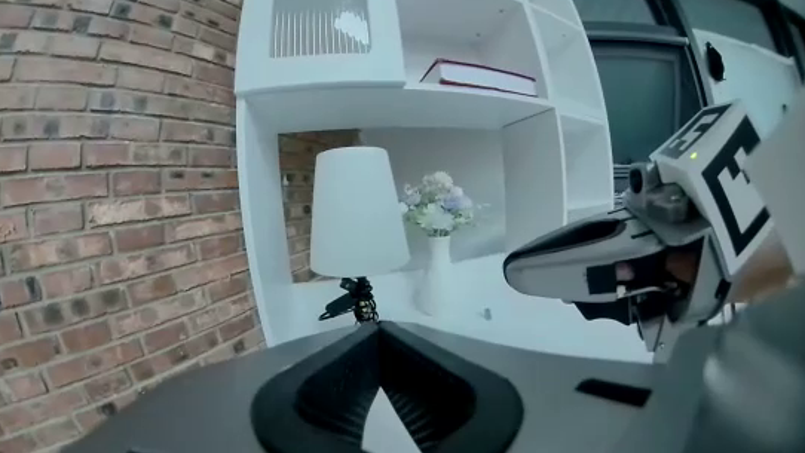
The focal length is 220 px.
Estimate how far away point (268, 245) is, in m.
0.423
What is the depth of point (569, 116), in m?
0.451
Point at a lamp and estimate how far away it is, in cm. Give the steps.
Pixel: (358, 236)
Edge pixels: (312, 233), (404, 233)
Size in the image = 404 − 312 = 92 px
Actual size ≈ 12.9 cm
Depth = focal length × actual size ÷ size in the image = 220 × 12.9 ÷ 92 = 30.8 cm
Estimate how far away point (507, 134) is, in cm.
62.7
